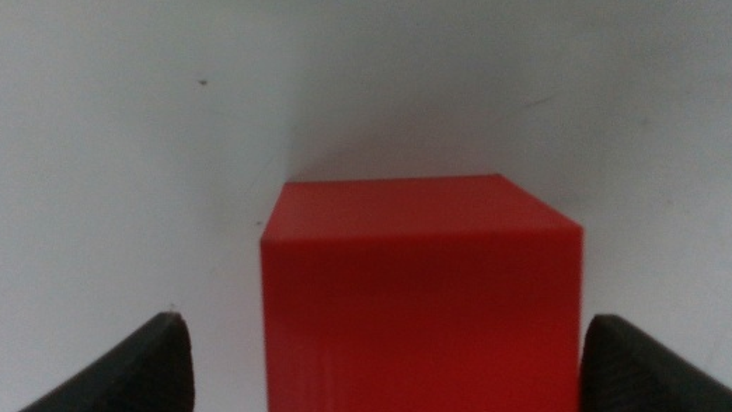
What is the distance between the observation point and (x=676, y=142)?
152 millimetres

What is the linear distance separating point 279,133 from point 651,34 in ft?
0.287

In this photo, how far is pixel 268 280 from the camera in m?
0.099

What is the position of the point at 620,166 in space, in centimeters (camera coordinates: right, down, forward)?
(6.0, -0.9, 15.2)

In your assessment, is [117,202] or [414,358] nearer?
[414,358]

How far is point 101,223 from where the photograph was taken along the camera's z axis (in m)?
0.148

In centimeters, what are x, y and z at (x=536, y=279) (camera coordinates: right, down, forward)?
(2.8, 1.2, 10.4)

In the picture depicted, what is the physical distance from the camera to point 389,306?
0.100 meters

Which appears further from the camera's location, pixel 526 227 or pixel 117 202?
pixel 117 202

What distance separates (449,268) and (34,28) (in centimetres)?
10.5

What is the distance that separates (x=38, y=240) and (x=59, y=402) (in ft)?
0.250

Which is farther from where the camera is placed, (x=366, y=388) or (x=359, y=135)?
(x=359, y=135)

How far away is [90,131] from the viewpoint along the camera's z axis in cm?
14.3

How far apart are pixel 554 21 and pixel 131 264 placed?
11.3cm

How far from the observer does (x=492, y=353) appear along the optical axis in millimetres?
104

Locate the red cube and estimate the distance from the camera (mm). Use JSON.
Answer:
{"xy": [422, 314], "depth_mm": 101}

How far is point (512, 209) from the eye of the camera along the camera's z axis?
120mm

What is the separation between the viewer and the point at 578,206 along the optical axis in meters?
0.153
